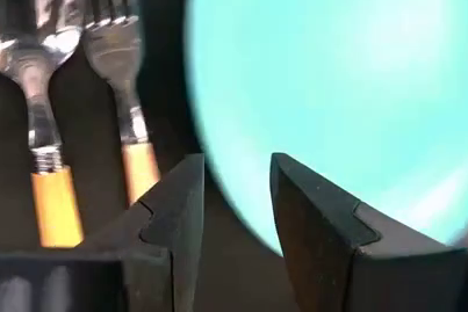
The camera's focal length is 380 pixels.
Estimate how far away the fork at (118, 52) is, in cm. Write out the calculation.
Real size ~ 2.2 cm
Edges: (88, 56), (142, 49)
Apparent size = sqrt((142 - 88)**2 + (56 - 49)**2) = 54 px
Distance from the camera = focal length * real size / apparent size = 380 * 2.2 / 54 = 15.5 cm
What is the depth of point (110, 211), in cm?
16.6
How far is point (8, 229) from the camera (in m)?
0.15
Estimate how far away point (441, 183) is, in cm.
23.7
